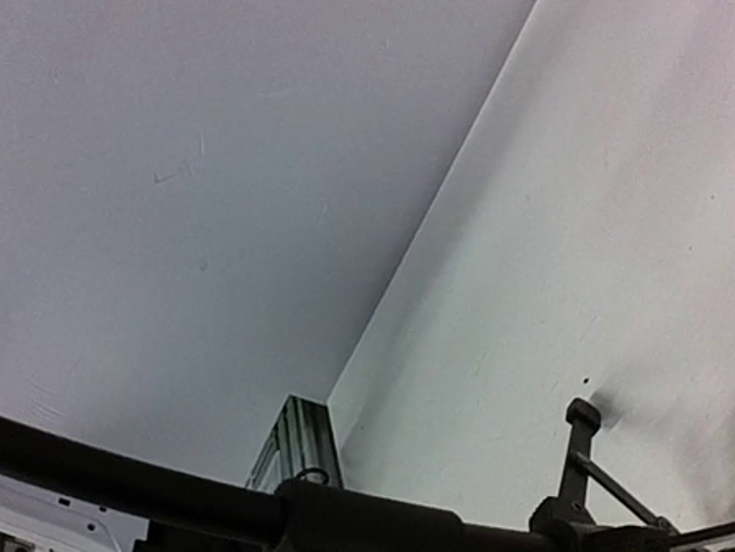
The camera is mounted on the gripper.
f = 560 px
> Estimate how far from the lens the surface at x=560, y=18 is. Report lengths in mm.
386 millimetres
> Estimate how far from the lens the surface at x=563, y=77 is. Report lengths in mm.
362 millimetres
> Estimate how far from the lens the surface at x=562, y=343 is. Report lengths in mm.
284 millimetres
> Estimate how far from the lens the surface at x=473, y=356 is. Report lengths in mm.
357 millimetres
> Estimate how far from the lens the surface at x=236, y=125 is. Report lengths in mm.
453 millimetres
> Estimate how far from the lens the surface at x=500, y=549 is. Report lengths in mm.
108 millimetres
